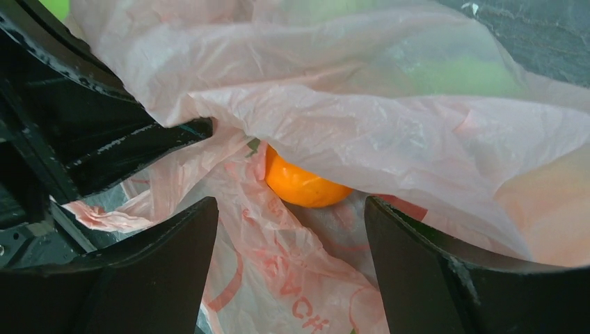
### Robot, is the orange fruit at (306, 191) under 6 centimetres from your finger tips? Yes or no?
yes

